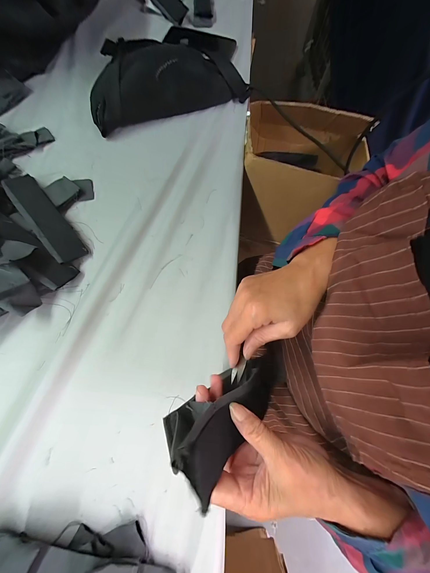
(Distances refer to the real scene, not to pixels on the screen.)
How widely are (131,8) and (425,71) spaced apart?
82.4 cm

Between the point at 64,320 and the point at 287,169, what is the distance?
17.64 inches

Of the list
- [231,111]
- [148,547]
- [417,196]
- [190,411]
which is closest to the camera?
[417,196]

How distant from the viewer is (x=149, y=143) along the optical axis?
0.398 m

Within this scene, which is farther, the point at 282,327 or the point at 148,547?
the point at 148,547

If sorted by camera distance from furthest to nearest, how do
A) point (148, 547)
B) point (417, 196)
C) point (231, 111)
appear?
point (231, 111) > point (148, 547) > point (417, 196)

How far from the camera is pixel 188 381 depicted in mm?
316

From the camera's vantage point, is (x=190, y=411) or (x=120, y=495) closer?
(x=190, y=411)

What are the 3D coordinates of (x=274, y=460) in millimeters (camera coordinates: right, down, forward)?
(48, 138, 172)

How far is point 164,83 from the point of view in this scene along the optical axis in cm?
40.8

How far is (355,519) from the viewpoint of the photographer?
0.171m

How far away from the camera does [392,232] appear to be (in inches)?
6.74

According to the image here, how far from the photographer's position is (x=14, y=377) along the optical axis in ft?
0.955

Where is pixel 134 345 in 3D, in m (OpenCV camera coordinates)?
(-0.118, 0.087, 0.319)

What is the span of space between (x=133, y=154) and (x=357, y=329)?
437 mm

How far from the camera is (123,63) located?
14.75 inches

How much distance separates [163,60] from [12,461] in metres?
0.655

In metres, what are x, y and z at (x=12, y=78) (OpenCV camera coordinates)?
(-0.398, -0.410, 0.426)

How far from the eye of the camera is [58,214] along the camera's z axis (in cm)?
35.1

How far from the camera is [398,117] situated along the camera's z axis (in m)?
0.723

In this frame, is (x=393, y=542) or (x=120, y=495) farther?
(x=120, y=495)

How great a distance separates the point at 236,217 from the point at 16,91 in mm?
518

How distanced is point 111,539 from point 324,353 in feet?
1.030
